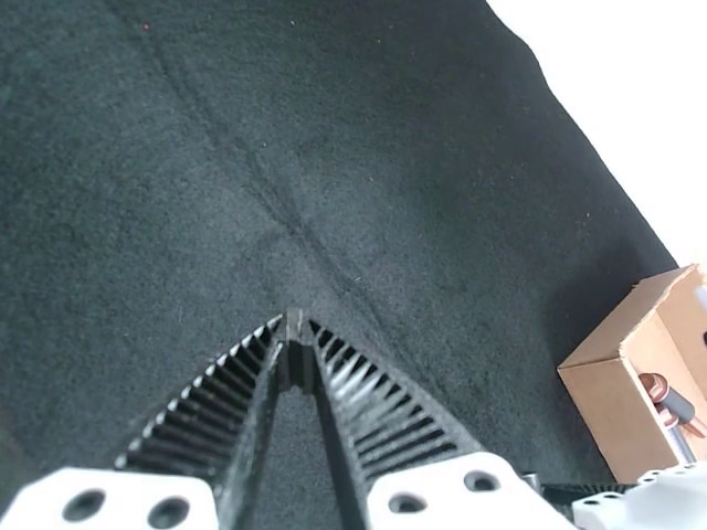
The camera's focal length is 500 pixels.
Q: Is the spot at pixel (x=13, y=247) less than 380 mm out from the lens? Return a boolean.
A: True
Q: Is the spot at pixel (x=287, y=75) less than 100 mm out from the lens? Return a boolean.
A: False
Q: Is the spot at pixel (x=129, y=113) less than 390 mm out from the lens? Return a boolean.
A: True
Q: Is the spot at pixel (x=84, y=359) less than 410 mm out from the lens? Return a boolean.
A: True
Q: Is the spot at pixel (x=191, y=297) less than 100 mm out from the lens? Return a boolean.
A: False
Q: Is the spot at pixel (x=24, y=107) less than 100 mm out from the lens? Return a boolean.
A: False
